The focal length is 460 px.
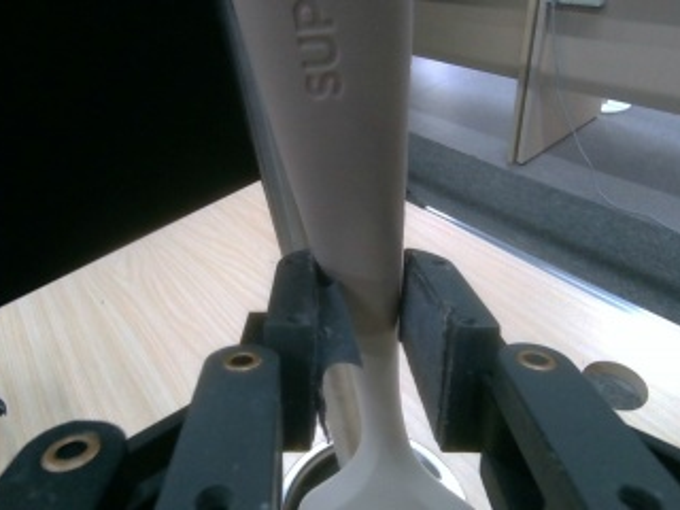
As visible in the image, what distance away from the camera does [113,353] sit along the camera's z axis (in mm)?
485

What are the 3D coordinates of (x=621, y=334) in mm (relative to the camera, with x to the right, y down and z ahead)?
(259, 74, 436)

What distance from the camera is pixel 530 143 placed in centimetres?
181.9

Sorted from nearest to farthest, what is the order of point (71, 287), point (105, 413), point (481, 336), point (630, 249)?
1. point (481, 336)
2. point (105, 413)
3. point (71, 287)
4. point (630, 249)

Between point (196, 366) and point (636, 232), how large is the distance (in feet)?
5.025

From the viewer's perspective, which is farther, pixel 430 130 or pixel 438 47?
pixel 430 130

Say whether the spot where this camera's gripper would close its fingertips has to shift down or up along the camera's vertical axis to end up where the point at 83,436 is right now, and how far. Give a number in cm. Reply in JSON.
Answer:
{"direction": "down", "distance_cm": 1.7}

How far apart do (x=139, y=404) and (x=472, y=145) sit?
73.35 inches

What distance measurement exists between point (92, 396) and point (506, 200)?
157.9cm

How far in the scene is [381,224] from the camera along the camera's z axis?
0.085m

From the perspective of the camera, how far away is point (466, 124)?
7.121 feet

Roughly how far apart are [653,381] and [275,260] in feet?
1.298

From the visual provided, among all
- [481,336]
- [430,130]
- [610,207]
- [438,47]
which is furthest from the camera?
[430,130]

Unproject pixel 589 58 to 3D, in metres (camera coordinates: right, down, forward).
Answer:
(0.790, -0.624, 1.493)

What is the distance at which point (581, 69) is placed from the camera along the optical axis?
5.034 ft

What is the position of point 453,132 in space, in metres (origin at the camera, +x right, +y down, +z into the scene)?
(0.515, -0.557, 2.126)

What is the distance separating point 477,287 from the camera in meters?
0.503

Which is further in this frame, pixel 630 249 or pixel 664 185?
pixel 664 185

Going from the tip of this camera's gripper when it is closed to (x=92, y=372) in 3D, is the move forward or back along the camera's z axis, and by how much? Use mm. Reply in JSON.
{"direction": "forward", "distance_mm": 357}

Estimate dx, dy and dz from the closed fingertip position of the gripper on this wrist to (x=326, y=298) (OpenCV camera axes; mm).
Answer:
(-6, 2, -21)

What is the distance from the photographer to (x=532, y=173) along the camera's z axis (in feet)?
6.007

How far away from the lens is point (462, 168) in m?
1.924

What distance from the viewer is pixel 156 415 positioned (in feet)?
1.389

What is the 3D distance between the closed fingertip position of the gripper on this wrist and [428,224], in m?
0.497

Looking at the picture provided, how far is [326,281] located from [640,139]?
7.346 ft

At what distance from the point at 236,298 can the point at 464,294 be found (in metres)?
0.466

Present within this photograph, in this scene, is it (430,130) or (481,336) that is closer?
(481,336)
